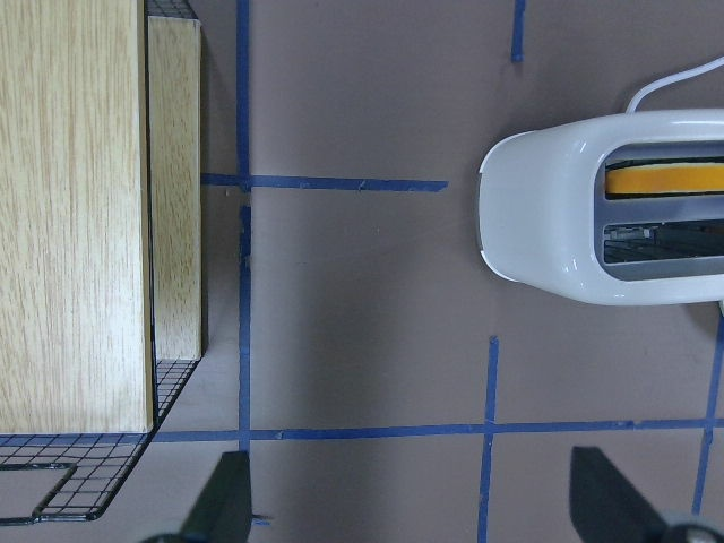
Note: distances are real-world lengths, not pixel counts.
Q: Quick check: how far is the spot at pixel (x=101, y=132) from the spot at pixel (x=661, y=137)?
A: 13 inches
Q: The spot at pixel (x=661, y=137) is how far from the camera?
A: 13 inches
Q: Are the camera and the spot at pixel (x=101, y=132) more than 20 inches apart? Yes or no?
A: no
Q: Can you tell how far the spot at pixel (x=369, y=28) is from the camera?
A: 18 inches
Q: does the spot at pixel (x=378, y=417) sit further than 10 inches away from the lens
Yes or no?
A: yes
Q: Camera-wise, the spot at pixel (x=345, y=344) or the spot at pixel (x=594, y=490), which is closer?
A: the spot at pixel (x=594, y=490)
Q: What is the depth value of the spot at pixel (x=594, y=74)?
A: 19 inches
